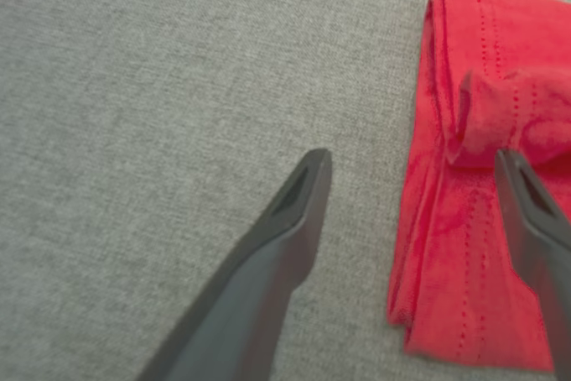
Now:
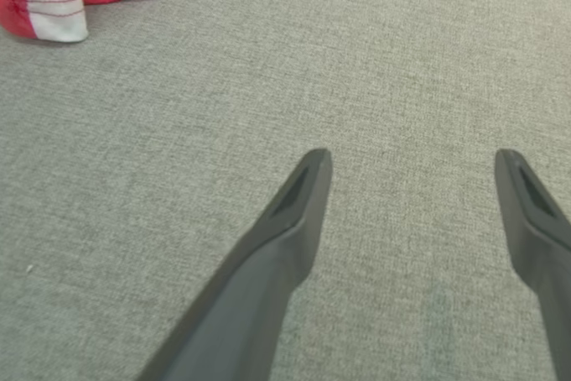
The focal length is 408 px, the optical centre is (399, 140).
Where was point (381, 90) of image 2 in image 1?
[416, 22]
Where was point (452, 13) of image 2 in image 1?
out of view
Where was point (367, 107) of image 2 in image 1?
[399, 42]
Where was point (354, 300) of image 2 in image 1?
[383, 269]
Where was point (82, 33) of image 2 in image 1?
out of view
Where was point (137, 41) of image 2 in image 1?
out of view
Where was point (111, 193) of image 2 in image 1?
[92, 131]
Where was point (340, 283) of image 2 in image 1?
[366, 248]
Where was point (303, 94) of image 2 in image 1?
[323, 23]
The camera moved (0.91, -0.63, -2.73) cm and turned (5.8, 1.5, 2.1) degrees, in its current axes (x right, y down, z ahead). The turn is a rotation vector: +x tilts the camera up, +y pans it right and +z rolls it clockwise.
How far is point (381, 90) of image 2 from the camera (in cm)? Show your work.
Match in image 1: (416, 22)
Lens distortion: small
Corrected for the turn = (416, 22) rotated by (-5.8, -1.5, -2.1) degrees = (402, 65)
Disparity in y = 65 - 90 = -25 px
Pixels from centre = 65 - 140 = -75 px
Depth = (focal length * move down - pixels from centre * move ahead) / disparity = (408 * (-0.63) - (-75) * (-2.73)) / (-25) = (-257.04 - 204.75) / (-25) = -461.79 / (-25) = 18.5 cm
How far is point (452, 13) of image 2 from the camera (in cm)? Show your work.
Match in image 1: out of view, so can't triangulate
Estimated depth: about 24.1 cm
